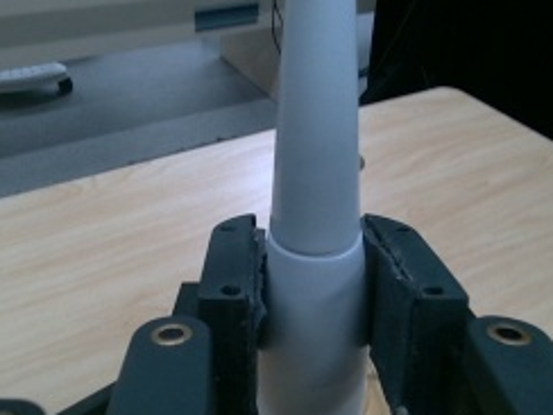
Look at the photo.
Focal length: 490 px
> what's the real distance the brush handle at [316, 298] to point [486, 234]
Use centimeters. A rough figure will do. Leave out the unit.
39
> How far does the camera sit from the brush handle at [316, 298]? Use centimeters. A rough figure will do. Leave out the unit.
9
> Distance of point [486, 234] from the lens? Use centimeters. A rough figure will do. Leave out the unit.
44
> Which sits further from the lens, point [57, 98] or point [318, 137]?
point [57, 98]
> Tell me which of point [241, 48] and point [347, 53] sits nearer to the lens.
point [347, 53]
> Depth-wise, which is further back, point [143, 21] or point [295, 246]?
point [143, 21]
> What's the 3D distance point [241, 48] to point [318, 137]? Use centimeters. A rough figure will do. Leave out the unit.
193
